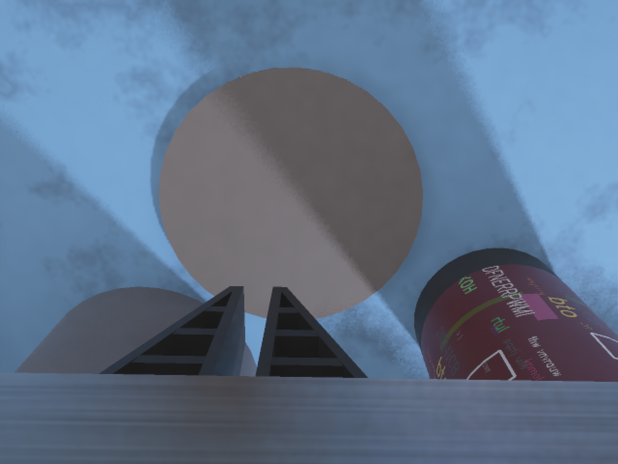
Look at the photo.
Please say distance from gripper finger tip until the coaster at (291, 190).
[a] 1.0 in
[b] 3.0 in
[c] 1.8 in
b
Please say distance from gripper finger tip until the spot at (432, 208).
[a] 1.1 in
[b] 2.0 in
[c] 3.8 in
c
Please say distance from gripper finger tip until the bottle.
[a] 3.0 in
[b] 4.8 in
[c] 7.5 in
a
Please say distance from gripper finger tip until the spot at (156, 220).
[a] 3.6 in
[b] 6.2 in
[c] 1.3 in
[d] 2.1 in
a
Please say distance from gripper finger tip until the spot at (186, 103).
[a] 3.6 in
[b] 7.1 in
a
